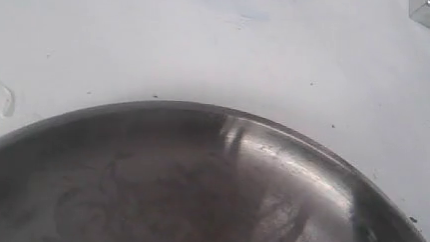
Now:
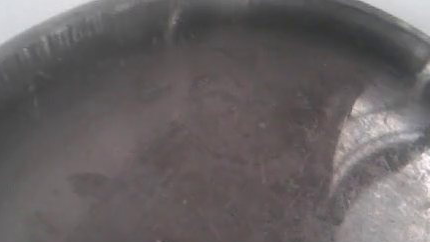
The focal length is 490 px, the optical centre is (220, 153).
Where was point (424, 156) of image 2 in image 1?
[277, 213]
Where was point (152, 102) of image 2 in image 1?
[24, 222]
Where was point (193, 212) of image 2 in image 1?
out of view
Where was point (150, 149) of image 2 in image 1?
out of view
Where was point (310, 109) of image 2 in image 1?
[170, 196]
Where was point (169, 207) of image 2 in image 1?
out of view
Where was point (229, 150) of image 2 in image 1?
out of view
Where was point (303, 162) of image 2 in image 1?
out of view
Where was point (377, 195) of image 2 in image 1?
out of view
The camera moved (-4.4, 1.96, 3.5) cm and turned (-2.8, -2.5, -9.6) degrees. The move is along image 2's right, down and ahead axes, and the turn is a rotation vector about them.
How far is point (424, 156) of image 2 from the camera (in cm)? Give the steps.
Same point in image 1: (277, 213)
Lens distortion: small
With the camera's turn undone = (277, 213) rotated by (2.8, 2.5, 9.6) degrees = (290, 200)
Parallax in x = 290 - 424 = -134 px
Pixels from centre = 290 - 220 = 70 px
Depth = (focal length · move right - pixels from centre · move ahead) / parallax = (490 · (-4.4) - 70 · 3.5) / (-134) = (-2156 - 245) / (-134) = -2401 / (-134) = 17.9 cm
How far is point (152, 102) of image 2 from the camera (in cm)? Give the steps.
Same point in image 1: (24, 222)
Lens distortion: small
With the camera's turn undone = (24, 222) rotated by (2.8, 2.5, 9.6) degrees = (42, 166)
Parallax in x = 42 - 152 = -110 px
Pixels from centre = 42 - 220 = -178 px
Depth = (focal length · move right - pixels from centre · move ahead) / parallax = (490 · (-4.4) - (-178) · 3.5) / (-110) = (-2156 - (-623)) / (-110) = -1533 / (-110) = 13.9 cm
